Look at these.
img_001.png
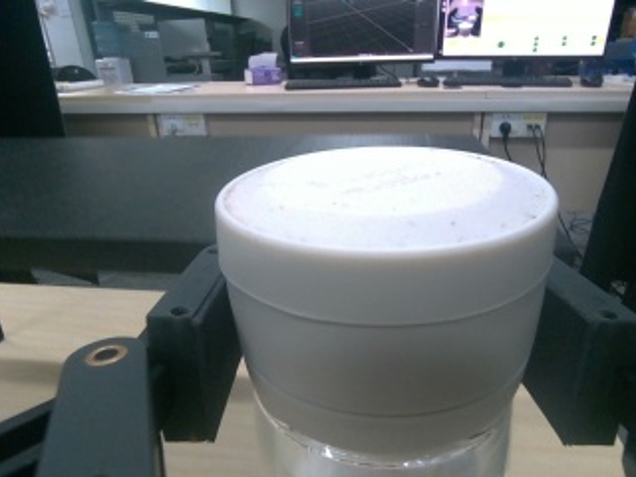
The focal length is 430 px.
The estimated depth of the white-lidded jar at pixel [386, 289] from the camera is 2 in.
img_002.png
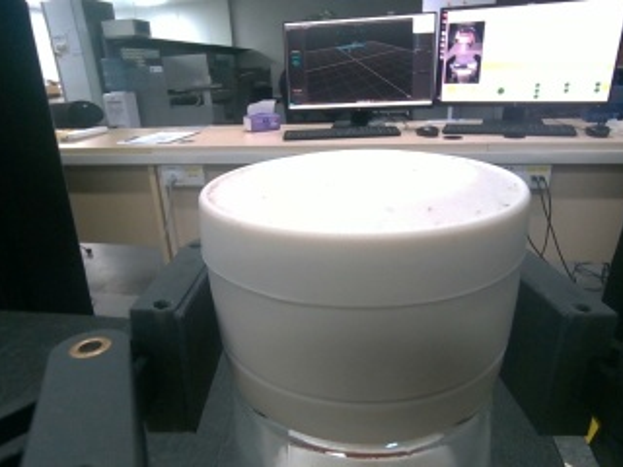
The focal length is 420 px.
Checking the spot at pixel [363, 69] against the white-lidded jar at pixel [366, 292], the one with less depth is the white-lidded jar at pixel [366, 292].
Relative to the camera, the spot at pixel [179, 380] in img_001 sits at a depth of 3 in.
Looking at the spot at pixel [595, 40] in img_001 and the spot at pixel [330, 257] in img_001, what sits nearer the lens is the spot at pixel [330, 257] in img_001.
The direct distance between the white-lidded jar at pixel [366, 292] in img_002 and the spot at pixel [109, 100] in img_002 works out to 202 in.
